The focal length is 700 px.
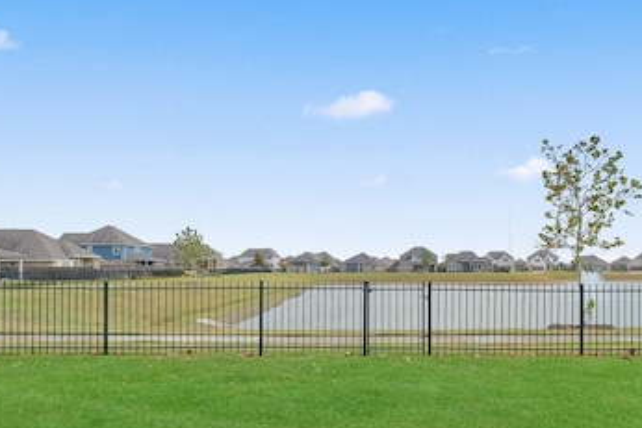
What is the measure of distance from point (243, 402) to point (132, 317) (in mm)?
21676

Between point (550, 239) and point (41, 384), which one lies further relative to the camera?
point (550, 239)

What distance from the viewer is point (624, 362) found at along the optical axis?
12.4 m

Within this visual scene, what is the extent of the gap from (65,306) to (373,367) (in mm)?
24958

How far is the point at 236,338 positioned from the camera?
18531 mm

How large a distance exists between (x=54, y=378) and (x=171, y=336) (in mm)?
7408

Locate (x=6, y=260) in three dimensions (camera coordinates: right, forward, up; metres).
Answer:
(-33.40, 76.71, -5.15)

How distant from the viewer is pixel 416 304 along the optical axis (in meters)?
45.0

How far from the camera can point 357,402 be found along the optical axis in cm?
895

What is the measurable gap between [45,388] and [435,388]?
18.5 ft

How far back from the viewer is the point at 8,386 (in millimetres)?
10444

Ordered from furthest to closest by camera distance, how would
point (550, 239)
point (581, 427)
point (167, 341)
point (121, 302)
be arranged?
point (121, 302) > point (550, 239) > point (167, 341) > point (581, 427)

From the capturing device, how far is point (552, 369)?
11.6 m

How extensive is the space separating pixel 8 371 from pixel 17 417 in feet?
13.4

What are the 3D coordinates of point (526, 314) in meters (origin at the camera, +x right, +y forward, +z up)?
(10.44, 34.91, -5.12)

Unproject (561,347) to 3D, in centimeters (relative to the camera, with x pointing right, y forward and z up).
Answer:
(536, 1521, -299)

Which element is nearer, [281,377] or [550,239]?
[281,377]

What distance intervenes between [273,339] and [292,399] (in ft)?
27.1

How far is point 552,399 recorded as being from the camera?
9.01 metres

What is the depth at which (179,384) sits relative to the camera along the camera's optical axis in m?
10.4

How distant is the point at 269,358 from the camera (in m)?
13.4

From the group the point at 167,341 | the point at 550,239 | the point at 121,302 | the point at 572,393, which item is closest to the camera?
the point at 572,393

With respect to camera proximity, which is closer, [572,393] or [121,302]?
[572,393]
